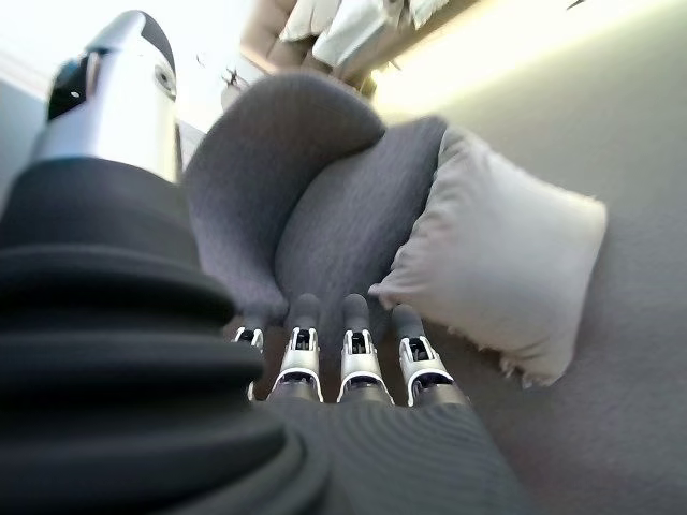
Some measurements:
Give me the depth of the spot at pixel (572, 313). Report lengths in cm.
61.9 centimeters.
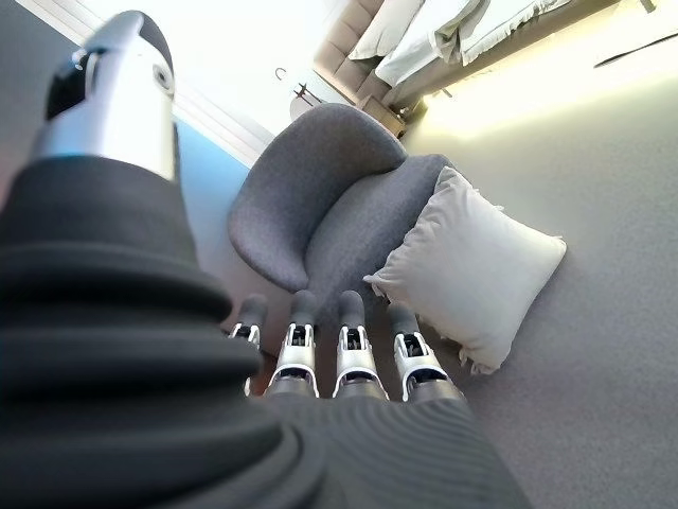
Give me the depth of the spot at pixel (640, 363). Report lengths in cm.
59.5 centimeters.
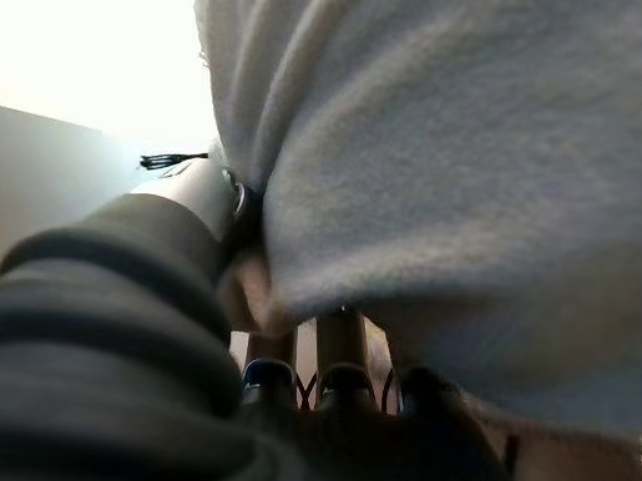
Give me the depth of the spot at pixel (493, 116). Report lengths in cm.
6.3 centimeters.
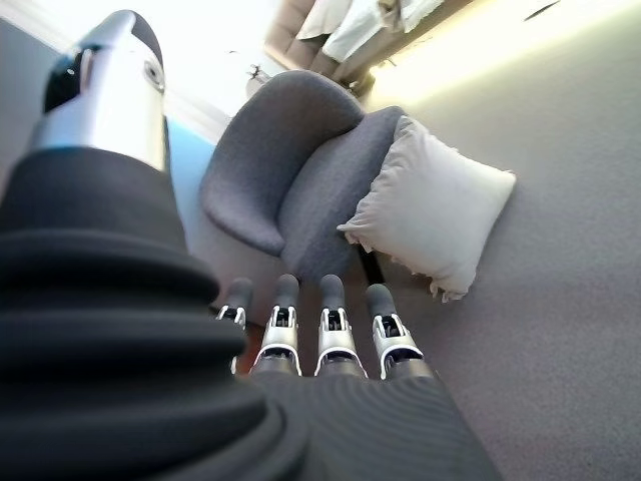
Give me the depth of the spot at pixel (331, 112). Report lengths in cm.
108.9 centimeters.
